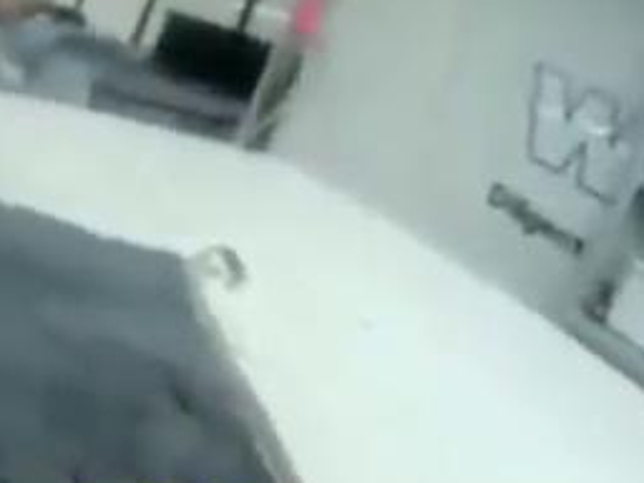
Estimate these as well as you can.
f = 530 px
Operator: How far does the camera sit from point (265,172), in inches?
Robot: 31.4
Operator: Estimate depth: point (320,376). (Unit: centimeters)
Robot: 25.6
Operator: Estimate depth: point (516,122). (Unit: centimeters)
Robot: 245.4
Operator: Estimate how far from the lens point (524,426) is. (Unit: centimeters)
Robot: 33.4
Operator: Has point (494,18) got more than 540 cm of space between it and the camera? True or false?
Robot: false
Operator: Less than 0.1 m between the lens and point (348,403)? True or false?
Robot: false
